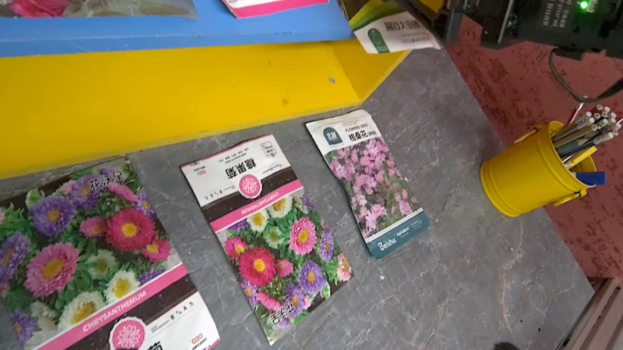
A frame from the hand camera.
For this image, determine the depth of the yellow bucket. (Unit: mm)
Answer: about 503 mm
Work out how far the flowered seed bag seen at column 389, row 214 is from the yellow bucket seen at column 528, row 181. (Unit: mm)
Answer: about 223 mm
